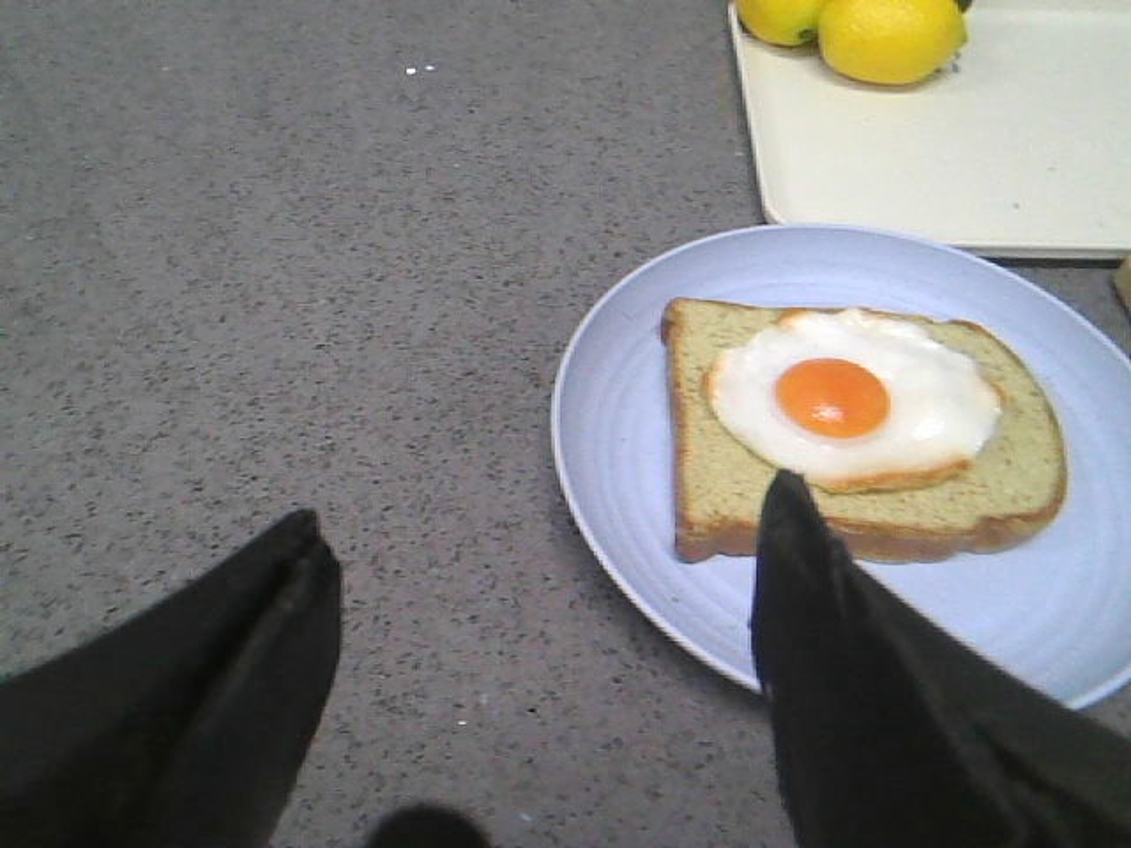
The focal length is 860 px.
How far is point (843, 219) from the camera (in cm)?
43.7
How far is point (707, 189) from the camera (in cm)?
45.6
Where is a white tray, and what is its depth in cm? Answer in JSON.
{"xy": [999, 158], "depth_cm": 47.4}
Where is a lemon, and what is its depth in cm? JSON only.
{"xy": [889, 43], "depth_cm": 48.7}
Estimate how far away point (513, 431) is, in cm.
34.9
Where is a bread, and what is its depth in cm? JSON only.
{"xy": [999, 502], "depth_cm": 30.0}
